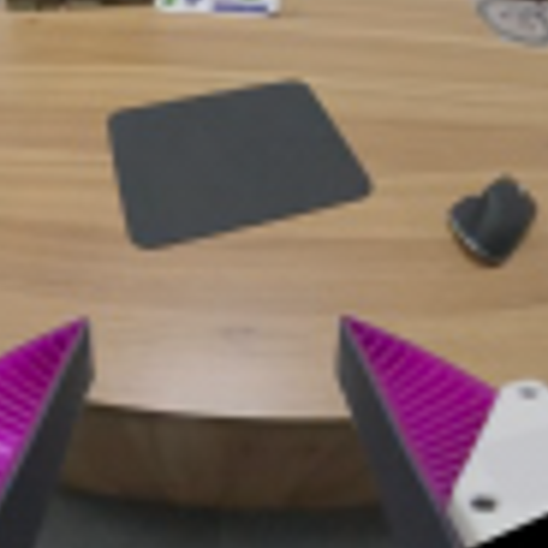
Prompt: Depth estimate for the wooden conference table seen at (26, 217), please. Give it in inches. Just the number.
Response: 19.2

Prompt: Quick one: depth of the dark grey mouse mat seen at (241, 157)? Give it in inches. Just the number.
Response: 21.9

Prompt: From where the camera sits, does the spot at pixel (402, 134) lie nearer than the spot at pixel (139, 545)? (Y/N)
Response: Y.

